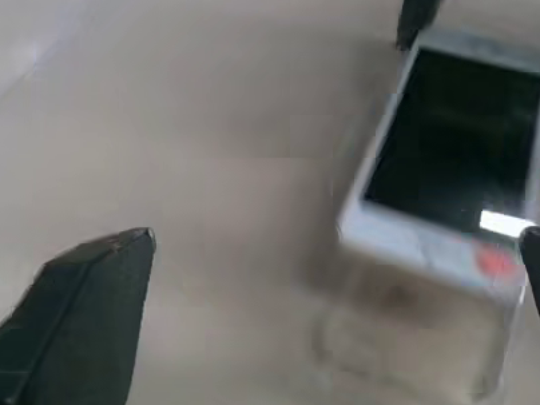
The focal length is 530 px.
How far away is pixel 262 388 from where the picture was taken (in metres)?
0.162

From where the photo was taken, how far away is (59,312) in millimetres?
66

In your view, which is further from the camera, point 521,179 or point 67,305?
point 521,179

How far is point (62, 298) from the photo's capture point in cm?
6.8

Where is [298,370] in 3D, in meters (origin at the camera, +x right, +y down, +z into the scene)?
(0.009, 0.054, 0.167)

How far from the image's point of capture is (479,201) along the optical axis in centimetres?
16.7

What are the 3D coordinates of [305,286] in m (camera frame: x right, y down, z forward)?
(0.013, 0.030, 0.187)

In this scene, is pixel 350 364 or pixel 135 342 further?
pixel 350 364

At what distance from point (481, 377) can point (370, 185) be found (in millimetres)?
72

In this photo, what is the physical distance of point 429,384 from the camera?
0.163 m

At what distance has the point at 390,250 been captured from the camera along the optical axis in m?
0.156

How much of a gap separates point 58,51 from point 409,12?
0.607 ft

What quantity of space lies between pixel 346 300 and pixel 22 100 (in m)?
0.190

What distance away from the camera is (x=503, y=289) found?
0.151 m

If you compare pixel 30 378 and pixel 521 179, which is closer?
pixel 30 378

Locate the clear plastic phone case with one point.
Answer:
(411, 357)

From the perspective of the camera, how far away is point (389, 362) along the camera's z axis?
0.552 ft

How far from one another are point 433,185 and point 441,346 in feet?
0.177
